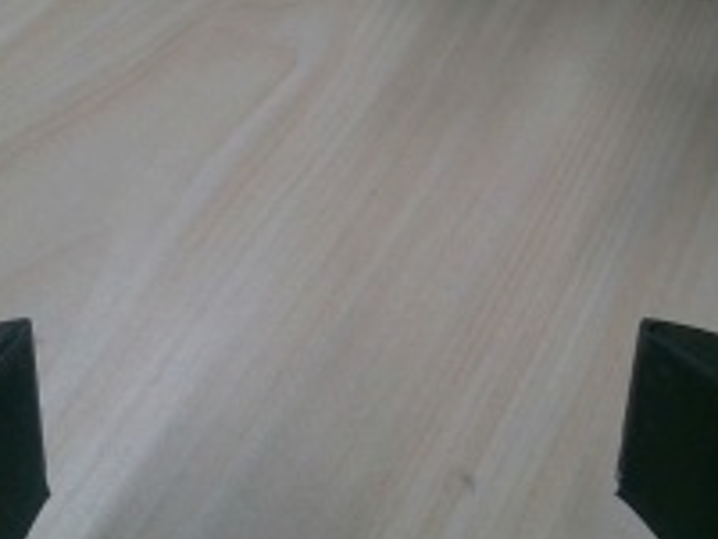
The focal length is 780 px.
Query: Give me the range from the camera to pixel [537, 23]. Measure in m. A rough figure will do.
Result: 0.23
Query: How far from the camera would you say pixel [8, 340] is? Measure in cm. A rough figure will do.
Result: 8
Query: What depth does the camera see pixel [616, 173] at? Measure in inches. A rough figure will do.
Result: 8
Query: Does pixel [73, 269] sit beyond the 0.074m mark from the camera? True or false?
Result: True
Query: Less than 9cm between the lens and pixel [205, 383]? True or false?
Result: False
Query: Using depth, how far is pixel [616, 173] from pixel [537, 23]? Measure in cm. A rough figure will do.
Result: 5
